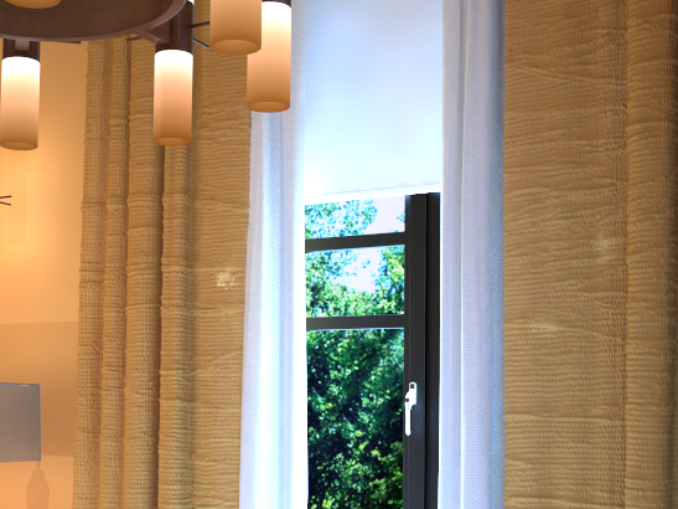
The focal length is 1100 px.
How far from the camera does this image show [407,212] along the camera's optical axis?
4045 mm

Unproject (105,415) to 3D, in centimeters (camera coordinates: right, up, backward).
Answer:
(-86, -59, -397)

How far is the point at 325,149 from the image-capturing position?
420cm

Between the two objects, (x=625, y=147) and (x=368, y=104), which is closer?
(x=625, y=147)

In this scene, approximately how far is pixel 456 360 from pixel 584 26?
107cm

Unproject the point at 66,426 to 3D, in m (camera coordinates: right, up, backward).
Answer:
(-1.10, -0.69, -4.34)

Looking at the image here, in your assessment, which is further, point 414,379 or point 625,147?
point 414,379

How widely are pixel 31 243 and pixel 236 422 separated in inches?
53.4

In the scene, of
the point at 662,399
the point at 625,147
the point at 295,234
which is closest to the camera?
the point at 662,399

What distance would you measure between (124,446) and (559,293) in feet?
5.42

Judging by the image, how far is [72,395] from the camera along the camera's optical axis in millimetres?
4349

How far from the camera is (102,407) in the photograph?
13.1ft

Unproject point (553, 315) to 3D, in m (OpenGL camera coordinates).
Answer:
(0.63, -0.19, -3.34)

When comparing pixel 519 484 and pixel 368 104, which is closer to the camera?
pixel 519 484

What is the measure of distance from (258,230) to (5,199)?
1.41 meters

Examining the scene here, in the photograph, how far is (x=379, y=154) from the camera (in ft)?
13.4

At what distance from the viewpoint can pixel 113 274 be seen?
404cm

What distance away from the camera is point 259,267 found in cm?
382

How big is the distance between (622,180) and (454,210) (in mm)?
537

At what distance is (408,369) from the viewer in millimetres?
3961

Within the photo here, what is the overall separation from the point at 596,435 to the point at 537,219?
0.66 meters

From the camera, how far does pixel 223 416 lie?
12.5 feet

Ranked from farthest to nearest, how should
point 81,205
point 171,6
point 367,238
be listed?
point 81,205
point 367,238
point 171,6
